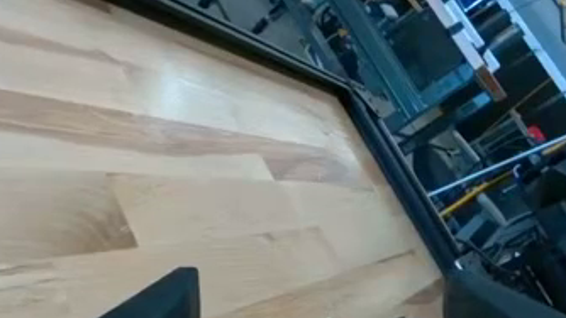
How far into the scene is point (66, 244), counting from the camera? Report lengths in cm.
Approximately 22 centimetres

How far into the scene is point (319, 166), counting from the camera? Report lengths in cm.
Approximately 47 centimetres

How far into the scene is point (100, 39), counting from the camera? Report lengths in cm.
Approximately 33 centimetres

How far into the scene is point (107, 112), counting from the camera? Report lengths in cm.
Approximately 30 centimetres

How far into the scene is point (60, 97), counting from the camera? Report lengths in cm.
Approximately 28 centimetres

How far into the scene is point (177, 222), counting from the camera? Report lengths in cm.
Approximately 29 centimetres

